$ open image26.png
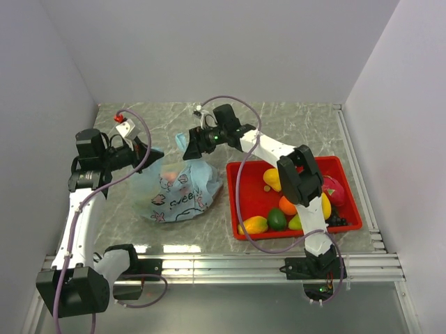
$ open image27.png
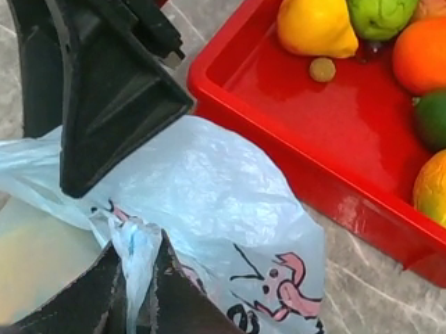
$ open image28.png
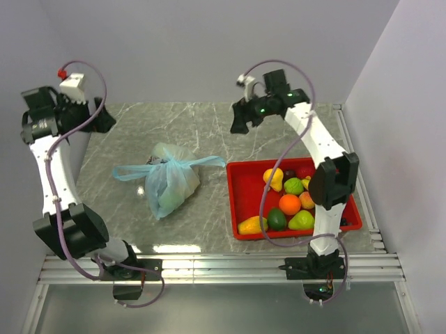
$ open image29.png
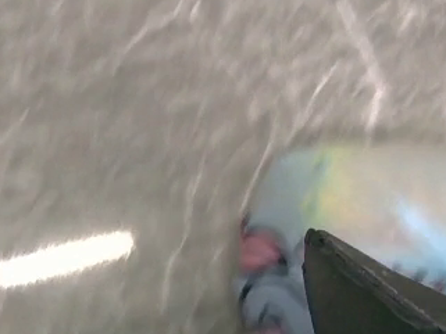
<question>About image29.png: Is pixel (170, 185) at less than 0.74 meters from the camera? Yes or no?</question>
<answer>yes</answer>
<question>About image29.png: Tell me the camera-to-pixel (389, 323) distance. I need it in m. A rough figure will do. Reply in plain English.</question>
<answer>0.10 meters from the camera.</answer>
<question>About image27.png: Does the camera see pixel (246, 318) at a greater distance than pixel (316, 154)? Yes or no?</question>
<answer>no</answer>
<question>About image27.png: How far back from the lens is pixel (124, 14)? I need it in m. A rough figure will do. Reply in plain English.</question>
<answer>Estimated at 0.23 meters.</answer>
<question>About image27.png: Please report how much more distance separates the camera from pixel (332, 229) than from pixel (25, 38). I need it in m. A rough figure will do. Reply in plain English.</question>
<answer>The gap is 0.17 meters.</answer>
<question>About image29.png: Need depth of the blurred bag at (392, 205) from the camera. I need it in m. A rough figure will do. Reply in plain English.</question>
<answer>The depth is 0.35 meters.</answer>
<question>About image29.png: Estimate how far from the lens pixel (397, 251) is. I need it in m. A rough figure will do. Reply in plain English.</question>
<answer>About 0.34 meters.</answer>
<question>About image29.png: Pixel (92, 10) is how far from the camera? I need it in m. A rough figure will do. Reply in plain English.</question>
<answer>Approximately 0.47 meters.</answer>
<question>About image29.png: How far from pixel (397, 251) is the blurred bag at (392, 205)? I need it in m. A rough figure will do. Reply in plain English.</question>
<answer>approx 0.03 meters</answer>
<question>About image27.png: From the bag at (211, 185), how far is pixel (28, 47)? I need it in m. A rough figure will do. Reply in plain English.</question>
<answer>It's about 0.14 meters.</answer>
